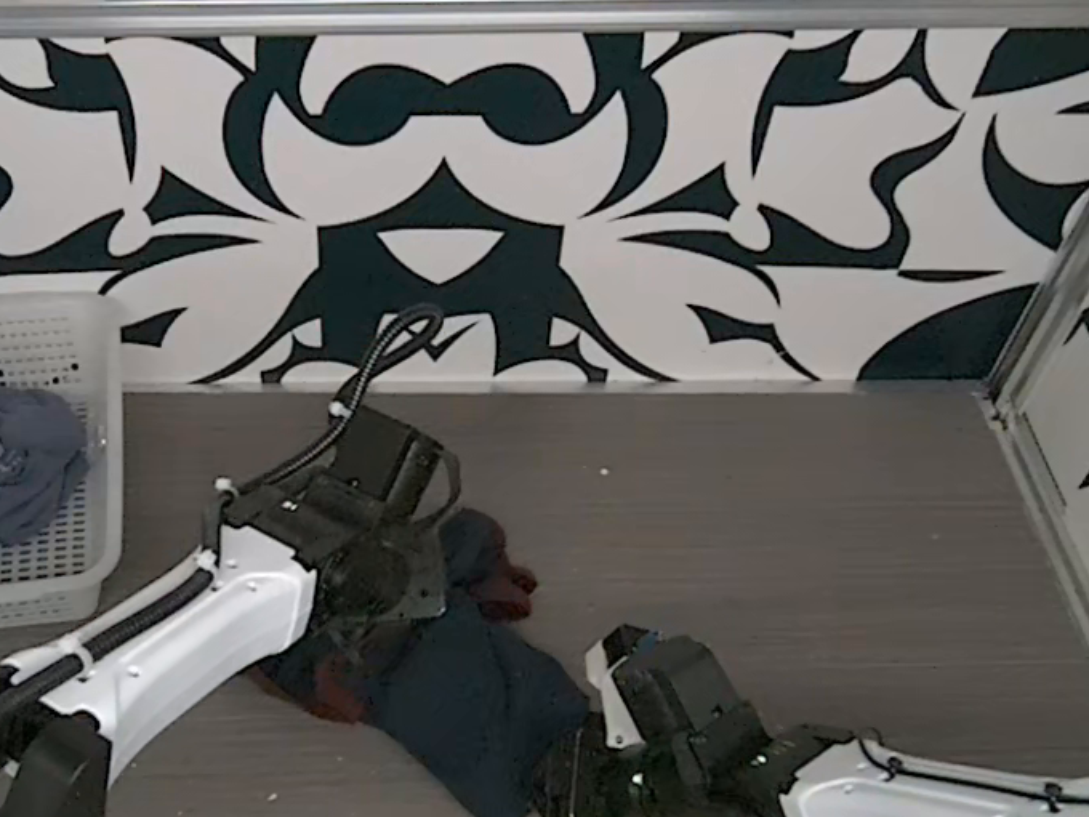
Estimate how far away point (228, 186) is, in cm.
110.4
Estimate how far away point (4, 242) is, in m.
1.146
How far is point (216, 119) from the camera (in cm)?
105.2
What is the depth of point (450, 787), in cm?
94.8
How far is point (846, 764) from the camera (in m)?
0.651
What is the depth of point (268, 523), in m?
0.676
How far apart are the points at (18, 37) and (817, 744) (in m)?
0.808
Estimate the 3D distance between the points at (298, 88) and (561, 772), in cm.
60.4
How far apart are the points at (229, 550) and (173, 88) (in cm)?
54.0
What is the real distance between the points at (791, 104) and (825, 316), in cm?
24.7
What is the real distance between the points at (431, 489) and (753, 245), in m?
0.558
